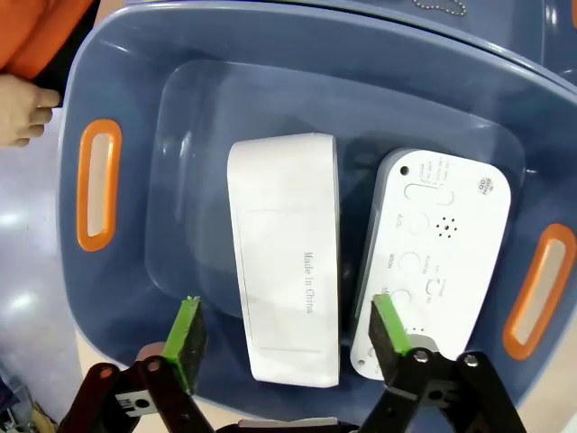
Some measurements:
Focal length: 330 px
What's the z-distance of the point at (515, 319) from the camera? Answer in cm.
approximately 16.0 centimeters

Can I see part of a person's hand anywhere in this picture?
Yes, part of a hand is visible at the left edge of the photo.

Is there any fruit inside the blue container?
No, there's no fruit.

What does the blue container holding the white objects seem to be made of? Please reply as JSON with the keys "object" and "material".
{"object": "blue container", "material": "plastic"}

